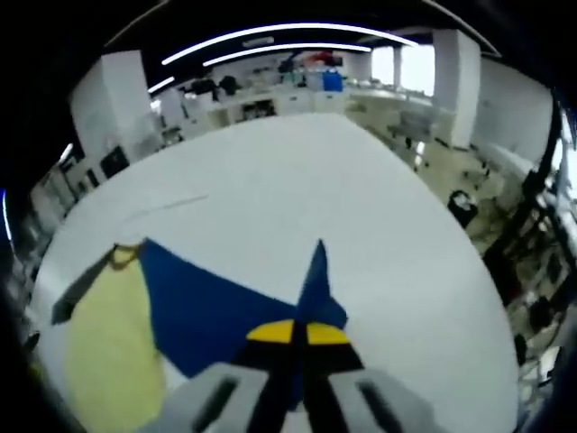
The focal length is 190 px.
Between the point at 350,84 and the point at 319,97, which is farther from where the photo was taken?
the point at 350,84

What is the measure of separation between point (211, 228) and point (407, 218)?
31.2 centimetres

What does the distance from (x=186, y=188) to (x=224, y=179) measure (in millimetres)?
106

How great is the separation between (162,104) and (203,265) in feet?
7.952

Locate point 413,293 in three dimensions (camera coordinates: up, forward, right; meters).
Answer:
(-0.068, 0.178, 0.133)

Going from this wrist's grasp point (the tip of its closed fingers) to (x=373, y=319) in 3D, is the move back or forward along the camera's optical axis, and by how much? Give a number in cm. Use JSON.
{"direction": "forward", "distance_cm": 4.0}

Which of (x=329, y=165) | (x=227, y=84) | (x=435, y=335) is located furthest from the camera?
(x=227, y=84)

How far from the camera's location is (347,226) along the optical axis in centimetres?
25.8

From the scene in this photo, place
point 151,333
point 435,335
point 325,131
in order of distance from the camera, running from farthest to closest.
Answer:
point 325,131 > point 151,333 > point 435,335

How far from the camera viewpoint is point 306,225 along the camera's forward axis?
0.881 feet

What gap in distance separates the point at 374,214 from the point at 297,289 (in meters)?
0.162

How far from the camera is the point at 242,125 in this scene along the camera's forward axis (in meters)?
0.744

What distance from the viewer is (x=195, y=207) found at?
1.096 ft

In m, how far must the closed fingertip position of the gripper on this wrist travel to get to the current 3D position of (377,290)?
0.099

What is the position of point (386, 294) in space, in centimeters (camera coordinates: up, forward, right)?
(-6.7, 18.4, 9.9)

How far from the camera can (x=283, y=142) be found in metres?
0.505

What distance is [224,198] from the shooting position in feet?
1.124

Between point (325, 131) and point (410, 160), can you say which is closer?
point (325, 131)

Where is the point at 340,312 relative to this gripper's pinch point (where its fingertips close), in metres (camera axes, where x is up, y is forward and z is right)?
(-0.012, 0.022, 0.027)

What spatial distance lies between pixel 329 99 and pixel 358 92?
47.5 cm

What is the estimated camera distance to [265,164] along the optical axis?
41.7cm

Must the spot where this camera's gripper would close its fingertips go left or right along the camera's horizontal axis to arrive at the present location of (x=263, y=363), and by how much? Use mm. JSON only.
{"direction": "left", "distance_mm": 25}

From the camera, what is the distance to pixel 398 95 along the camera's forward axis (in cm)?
193.4

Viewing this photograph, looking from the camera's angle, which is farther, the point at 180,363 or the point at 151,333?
the point at 151,333

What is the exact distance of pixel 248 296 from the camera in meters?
0.201

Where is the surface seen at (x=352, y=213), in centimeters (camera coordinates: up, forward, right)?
(3.1, 27.6, 8.6)

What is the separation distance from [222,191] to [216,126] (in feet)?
6.990
